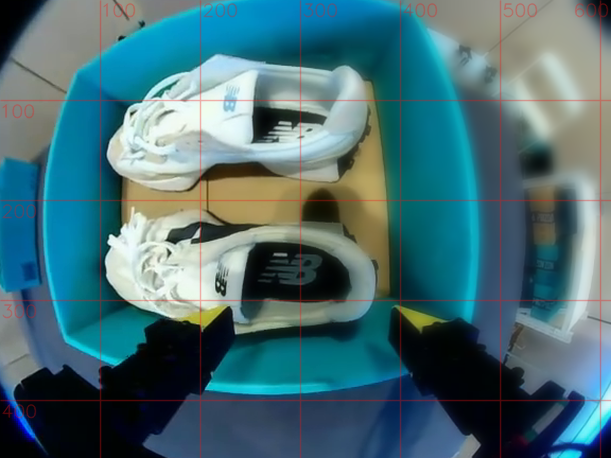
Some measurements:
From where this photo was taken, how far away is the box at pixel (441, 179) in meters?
0.14
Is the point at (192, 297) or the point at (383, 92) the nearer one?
point at (192, 297)
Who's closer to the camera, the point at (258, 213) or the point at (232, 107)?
point at (232, 107)
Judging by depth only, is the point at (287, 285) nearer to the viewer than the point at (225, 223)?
yes
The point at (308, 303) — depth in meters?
0.19
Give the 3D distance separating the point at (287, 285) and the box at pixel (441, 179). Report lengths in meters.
0.16
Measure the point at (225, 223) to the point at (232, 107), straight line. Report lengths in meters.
0.14
